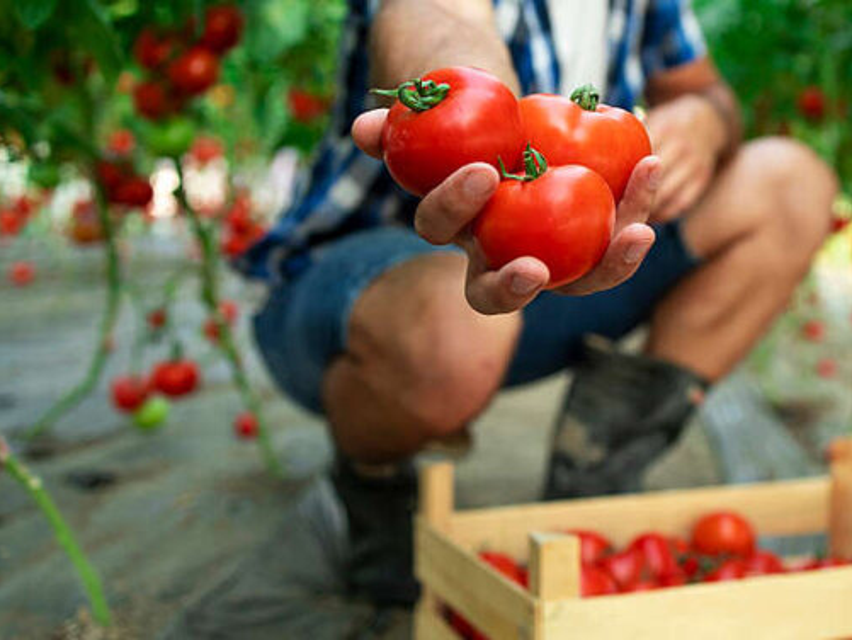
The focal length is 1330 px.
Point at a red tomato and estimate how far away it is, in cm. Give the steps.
Location: (449, 126)
Edge pixels: (383, 150), (517, 102)
Size in pixels = √((517 − 383)² + (150 − 102)²) = 142 px
True size ≈ 8.4 cm
Depth = focal length × true size / size in pixels = 1330 × 8.4 / 142 = 78.7 cm
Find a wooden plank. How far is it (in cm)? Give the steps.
Location: (648, 514)
Edge pixels: (454, 528), (829, 501)
Size in pixels = √((829 − 454)² + (528 − 501)²) = 376 px
True size ≈ 39.5 cm
Depth = focal length × true size / size in pixels = 1330 × 39.5 / 376 = 139.7 cm
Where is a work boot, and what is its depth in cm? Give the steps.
Location: (618, 421)
Edge pixels: (551, 499), (667, 363)
Size in pixels = √((667 − 551)² + (499 − 363)²) = 179 px
True size ≈ 21.1 cm
Depth = focal length × true size / size in pixels = 1330 × 21.1 / 179 = 156.8 cm
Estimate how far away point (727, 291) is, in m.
1.630
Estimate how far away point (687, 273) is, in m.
1.650
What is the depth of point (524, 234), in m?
0.785
